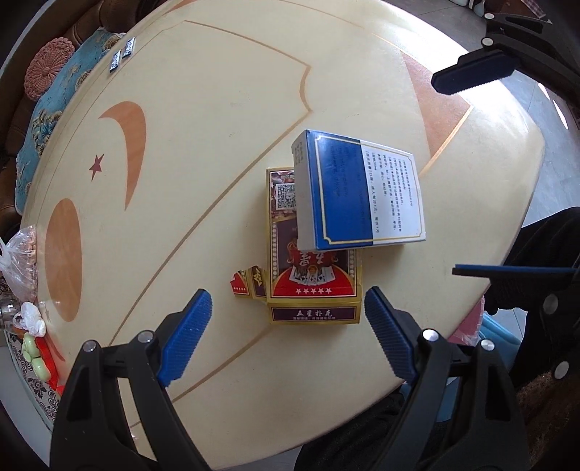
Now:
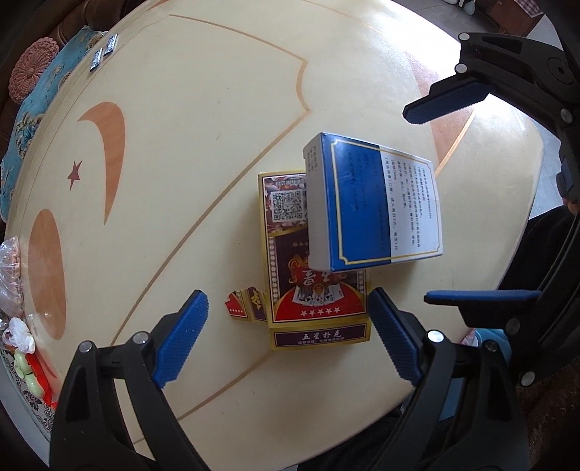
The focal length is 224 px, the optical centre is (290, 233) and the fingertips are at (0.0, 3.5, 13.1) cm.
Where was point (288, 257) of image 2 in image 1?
[287, 240]
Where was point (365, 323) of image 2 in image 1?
[355, 306]
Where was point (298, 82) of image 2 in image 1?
[302, 86]
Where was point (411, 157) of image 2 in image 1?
[392, 151]
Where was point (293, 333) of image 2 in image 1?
[289, 309]
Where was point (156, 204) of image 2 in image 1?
[173, 193]
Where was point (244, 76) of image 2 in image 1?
[254, 80]
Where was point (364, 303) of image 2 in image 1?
[354, 287]
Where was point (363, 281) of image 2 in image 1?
[353, 265]
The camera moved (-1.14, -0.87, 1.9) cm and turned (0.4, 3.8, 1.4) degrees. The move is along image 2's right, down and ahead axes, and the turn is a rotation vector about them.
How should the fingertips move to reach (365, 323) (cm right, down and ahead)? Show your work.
Same point in image 1: (355, 306)
Lens distortion: too large to triangulate
Estimated depth ≈ 11.7 cm
Right of the camera ≈ 4.4 cm
Down from the camera ≈ 5.3 cm
From the fingertips = (right, down, depth) − fingertips = (4.4, 5.3, 11.7) − (0.0, 3.5, 13.1) = (4.4, 1.8, -1.4) cm
Between the fingers? maybe
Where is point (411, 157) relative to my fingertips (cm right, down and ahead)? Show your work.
Same point in image 1: (392, 151)
Lens distortion: too large to triangulate
Estimated depth ≈ 11.1 cm
Right of the camera ≈ 7.1 cm
Down from the camera ≈ -4.4 cm
From the fingertips = (right, down, depth) − fingertips = (7.1, -4.4, 11.1) − (0.0, 3.5, 13.1) = (7.1, -7.9, -2.0) cm
Between the fingers? no
